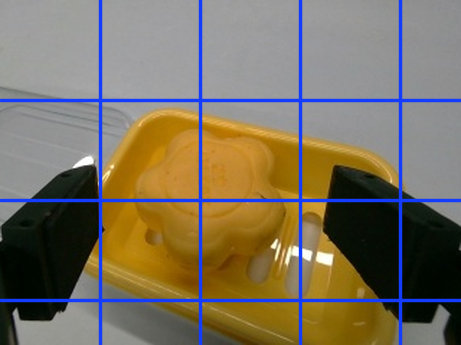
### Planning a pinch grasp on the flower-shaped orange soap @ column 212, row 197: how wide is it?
2.3 inches

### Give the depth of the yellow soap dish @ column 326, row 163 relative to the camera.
5.8 inches

